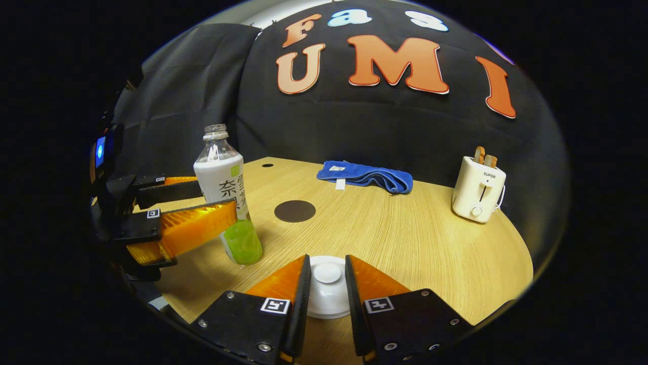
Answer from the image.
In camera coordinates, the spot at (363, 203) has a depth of 0.392 m.
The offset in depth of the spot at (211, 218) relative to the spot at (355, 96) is -0.393 m.
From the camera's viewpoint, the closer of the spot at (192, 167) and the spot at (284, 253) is the spot at (284, 253).
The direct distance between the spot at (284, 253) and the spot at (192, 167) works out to 0.969 m.
